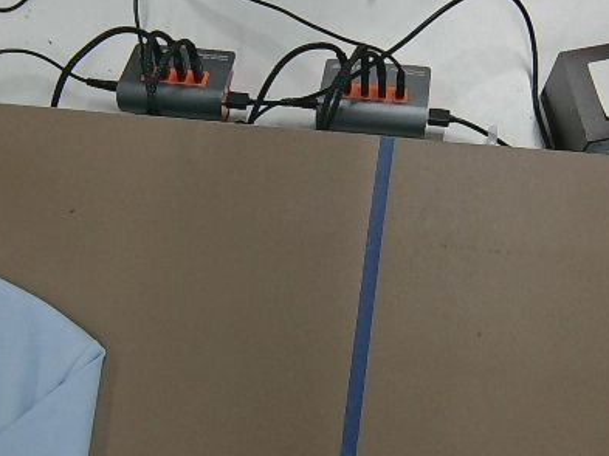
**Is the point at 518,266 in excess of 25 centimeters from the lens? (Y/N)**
Y

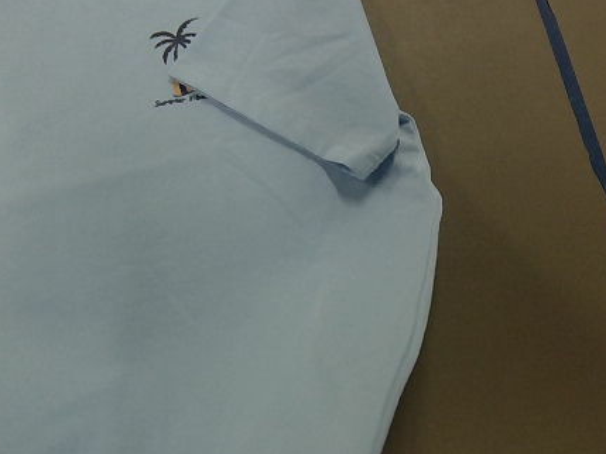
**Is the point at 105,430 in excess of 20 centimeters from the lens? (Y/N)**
Y

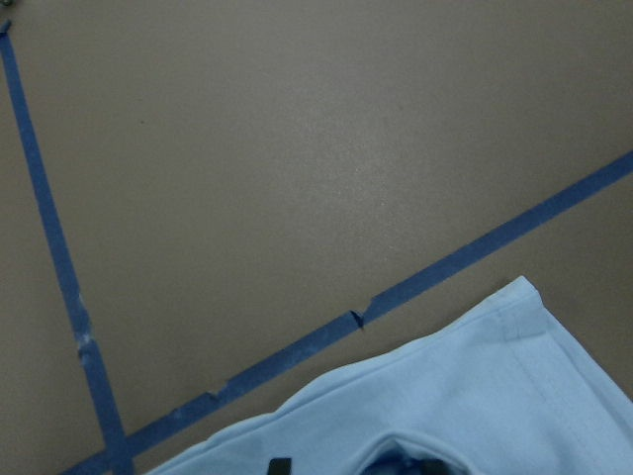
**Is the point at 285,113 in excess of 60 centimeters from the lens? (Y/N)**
N

